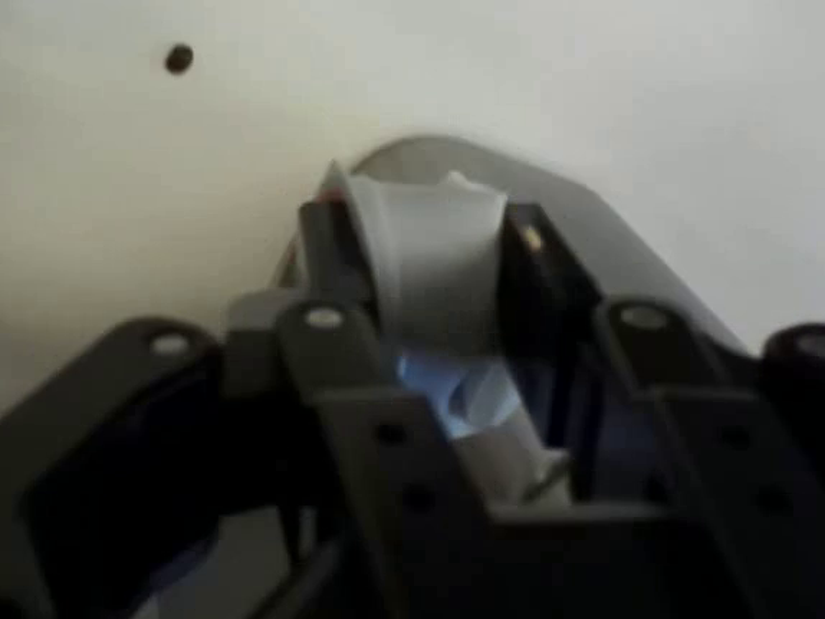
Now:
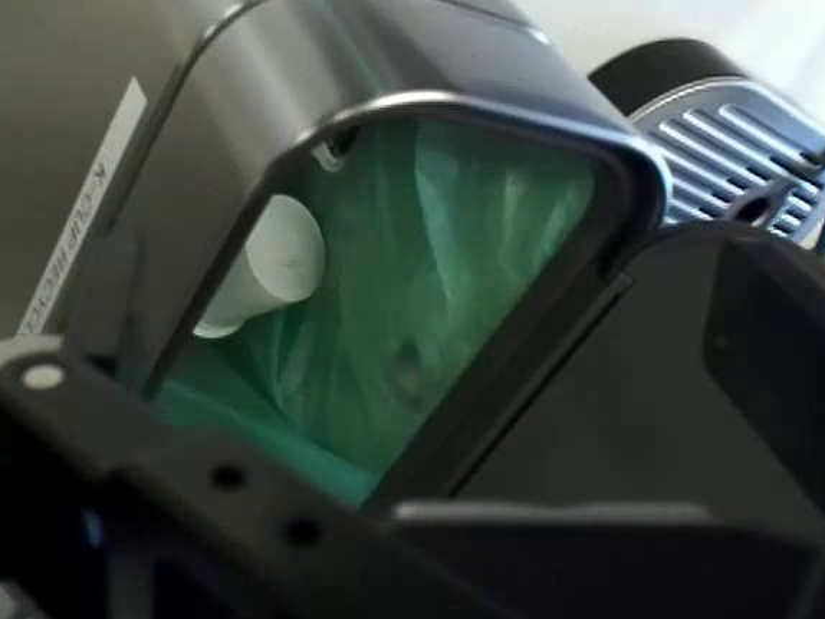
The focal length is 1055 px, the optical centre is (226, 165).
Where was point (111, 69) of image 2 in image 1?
hidden
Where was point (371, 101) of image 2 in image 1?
hidden
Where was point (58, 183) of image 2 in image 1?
hidden
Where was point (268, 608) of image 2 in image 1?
on the gripper
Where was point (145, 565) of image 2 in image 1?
on the gripper
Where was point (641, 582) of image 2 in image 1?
on the gripper
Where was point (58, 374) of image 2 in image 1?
on the gripper
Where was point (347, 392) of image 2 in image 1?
out of view
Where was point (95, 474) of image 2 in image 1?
on the gripper
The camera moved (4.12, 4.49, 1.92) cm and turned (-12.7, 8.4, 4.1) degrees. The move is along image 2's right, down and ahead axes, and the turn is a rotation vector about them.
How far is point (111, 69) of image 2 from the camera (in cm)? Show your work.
Same point in image 1: hidden, so can't triangulate
Depth ≈ 28.0 cm
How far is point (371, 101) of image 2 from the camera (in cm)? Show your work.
Same point in image 1: hidden, so can't triangulate
Depth ≈ 20.8 cm
